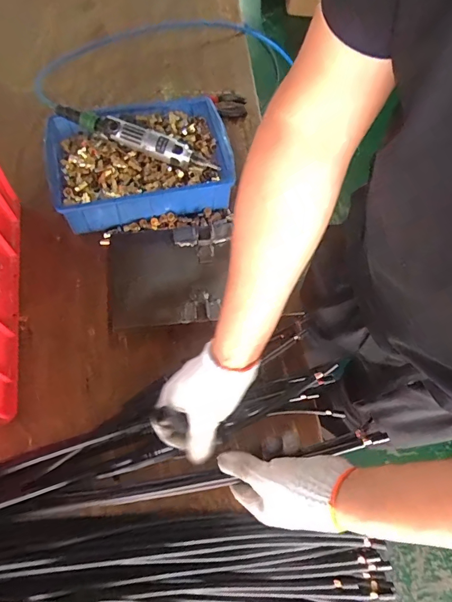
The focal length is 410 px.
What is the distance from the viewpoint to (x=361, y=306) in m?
0.550

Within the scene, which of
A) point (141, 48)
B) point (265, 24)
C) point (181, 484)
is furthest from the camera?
point (265, 24)

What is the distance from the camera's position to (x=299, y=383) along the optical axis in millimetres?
613

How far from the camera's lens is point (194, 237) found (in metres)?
0.697

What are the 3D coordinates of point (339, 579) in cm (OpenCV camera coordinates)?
(13.9, 34.3, 51.0)

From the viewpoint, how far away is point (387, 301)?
42.3 centimetres

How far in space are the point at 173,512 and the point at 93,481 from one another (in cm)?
11.1

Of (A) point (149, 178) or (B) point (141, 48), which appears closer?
(A) point (149, 178)

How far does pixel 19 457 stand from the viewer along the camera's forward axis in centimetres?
55.0

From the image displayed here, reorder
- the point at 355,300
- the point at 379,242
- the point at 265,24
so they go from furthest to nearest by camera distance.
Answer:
1. the point at 265,24
2. the point at 355,300
3. the point at 379,242

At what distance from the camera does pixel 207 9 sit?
1.112 meters

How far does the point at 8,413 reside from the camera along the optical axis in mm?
571

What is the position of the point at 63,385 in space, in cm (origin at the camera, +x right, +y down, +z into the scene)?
(-24.4, 12.7, 61.7)

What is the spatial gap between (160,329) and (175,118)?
38.1cm

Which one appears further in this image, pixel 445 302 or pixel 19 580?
pixel 19 580

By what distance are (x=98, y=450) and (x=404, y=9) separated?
562 mm

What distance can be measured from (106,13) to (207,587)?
1.207 meters

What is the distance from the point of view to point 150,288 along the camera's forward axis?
0.642 m

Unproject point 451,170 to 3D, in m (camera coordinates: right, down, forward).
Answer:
(0.147, -0.085, 0.268)

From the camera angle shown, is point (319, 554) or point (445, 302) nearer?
point (445, 302)

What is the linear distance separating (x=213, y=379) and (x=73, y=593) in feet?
1.000

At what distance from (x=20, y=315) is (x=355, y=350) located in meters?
0.518

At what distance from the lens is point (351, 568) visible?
0.513 meters
